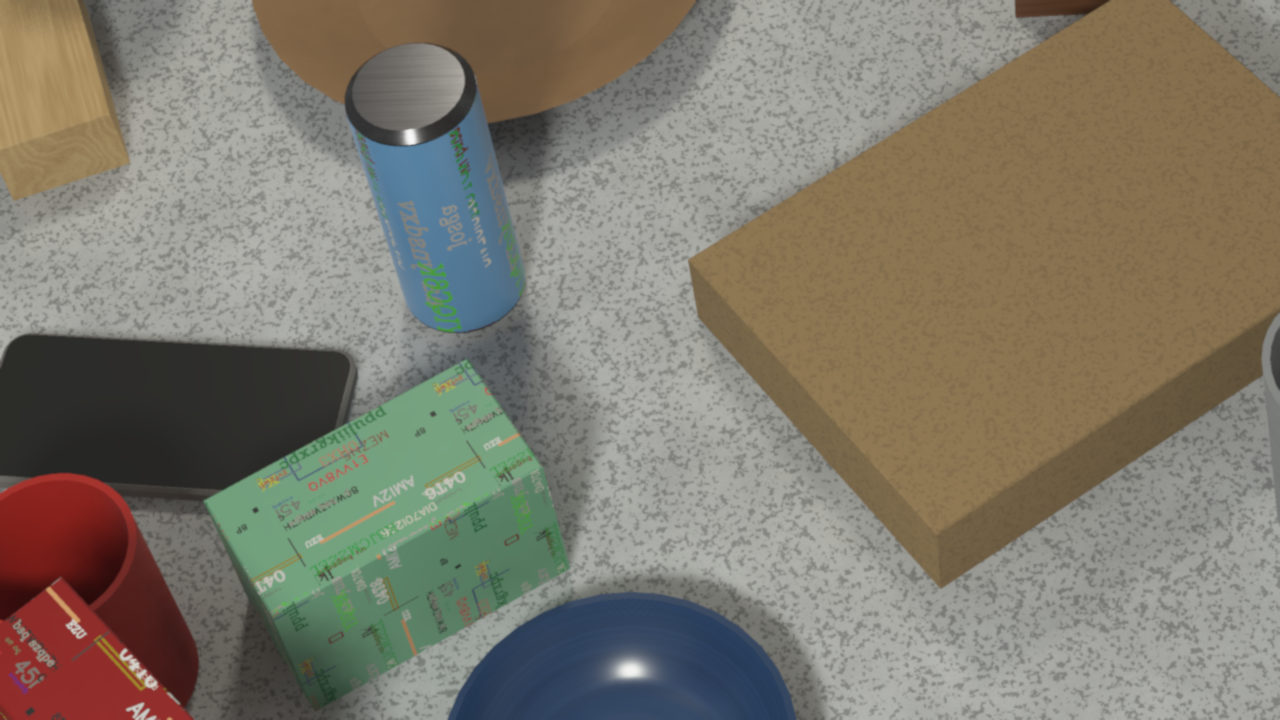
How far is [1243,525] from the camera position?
112.7 cm

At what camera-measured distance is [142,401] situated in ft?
3.994

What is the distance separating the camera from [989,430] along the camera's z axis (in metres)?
1.117

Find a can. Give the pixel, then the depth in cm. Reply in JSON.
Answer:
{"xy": [436, 185], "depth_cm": 114.3}

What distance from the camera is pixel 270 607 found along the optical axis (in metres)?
1.070

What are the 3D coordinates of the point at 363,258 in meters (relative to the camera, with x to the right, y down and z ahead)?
(-0.121, -0.044, 1.258)

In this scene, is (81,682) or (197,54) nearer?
(81,682)

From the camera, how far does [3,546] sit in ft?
3.626

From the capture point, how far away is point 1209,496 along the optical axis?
3.729 ft

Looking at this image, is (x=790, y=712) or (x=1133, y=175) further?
(x=1133, y=175)

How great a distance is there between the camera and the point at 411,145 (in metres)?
1.122

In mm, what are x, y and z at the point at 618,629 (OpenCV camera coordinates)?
(-8, 104, 1111)

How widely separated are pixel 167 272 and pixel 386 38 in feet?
0.507

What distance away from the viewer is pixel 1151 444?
1148mm

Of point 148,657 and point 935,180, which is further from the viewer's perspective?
point 935,180

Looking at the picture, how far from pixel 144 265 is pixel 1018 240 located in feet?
1.268

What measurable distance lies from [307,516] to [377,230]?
21.1 centimetres

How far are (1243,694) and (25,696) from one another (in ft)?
1.484
